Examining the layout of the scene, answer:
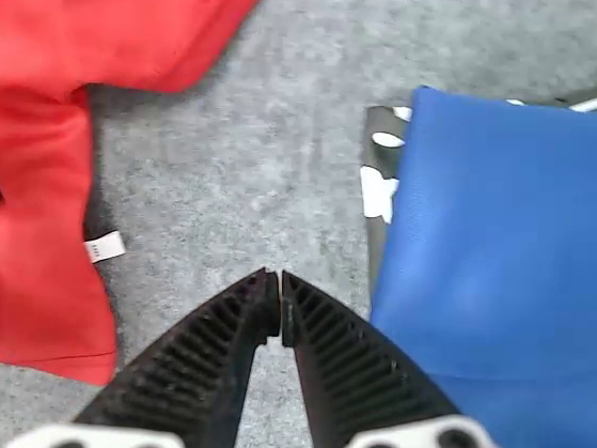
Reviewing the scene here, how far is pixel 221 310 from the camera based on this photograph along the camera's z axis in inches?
4.45

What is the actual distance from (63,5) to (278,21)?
82mm

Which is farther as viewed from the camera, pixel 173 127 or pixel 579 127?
pixel 173 127

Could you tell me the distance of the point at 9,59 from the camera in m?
0.190

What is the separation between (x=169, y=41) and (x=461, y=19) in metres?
0.117

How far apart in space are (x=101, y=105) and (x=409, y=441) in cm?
18.9

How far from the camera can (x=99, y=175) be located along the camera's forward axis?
0.220 meters

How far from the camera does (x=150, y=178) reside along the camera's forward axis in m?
0.219

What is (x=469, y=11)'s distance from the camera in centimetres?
19.3

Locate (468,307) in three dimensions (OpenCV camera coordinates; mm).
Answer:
(68, 33, 193)

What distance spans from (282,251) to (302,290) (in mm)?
106

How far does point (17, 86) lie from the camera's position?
0.191 meters

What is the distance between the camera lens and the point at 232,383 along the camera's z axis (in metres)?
0.099

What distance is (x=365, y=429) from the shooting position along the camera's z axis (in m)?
0.082

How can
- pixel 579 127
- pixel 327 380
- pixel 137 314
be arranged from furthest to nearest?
pixel 137 314 → pixel 579 127 → pixel 327 380

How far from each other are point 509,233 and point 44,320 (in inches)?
7.97

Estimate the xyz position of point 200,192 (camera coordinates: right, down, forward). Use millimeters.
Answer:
(-44, -14, 220)

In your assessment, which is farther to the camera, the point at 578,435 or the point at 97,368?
the point at 97,368

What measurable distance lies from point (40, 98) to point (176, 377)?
0.155m

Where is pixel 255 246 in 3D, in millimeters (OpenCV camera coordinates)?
(-20, 11, 227)

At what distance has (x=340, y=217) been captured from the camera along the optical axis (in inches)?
8.70

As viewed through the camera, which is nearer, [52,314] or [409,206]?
[409,206]

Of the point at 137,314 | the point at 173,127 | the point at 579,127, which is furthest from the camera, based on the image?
the point at 137,314
